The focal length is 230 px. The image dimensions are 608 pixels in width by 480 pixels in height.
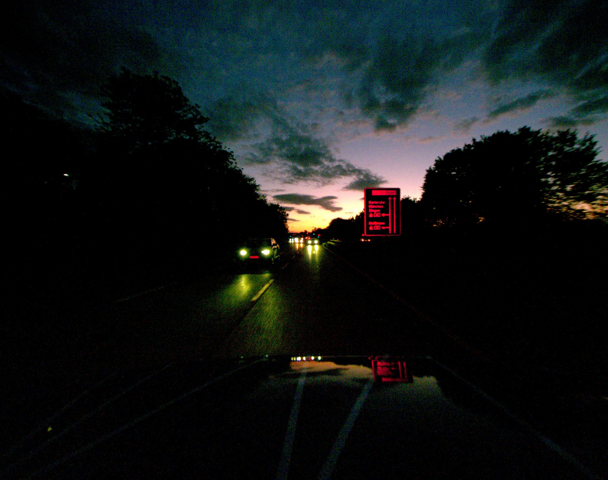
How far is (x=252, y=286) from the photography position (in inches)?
330

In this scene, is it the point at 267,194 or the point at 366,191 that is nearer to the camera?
the point at 366,191

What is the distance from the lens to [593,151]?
58.8 feet

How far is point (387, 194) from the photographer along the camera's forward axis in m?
15.7

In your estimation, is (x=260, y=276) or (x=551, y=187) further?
(x=551, y=187)

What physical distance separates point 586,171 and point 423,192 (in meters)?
16.9

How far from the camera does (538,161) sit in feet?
68.0

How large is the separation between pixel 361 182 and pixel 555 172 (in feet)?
49.1

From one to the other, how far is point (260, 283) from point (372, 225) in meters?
9.70

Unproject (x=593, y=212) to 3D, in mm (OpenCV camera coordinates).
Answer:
(24052, -2255, 18843)

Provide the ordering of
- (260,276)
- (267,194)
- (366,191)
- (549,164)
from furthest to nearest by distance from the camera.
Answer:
1. (267,194)
2. (549,164)
3. (366,191)
4. (260,276)

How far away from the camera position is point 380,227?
15.7 meters

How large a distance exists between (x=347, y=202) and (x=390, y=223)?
131 inches

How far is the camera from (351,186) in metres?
15.7

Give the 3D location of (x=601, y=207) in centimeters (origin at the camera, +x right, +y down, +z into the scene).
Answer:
(2172, -235, 1651)

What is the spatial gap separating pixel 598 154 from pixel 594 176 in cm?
243

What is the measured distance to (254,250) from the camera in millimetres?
13621

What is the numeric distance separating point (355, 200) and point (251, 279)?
371 inches

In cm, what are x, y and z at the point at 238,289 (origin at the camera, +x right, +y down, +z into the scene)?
(-219, 167, 788)

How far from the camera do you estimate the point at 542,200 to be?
60.0 ft

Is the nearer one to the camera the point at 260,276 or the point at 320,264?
the point at 260,276

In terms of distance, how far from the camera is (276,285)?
8355mm

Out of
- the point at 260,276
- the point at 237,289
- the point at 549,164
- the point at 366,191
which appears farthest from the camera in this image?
the point at 549,164
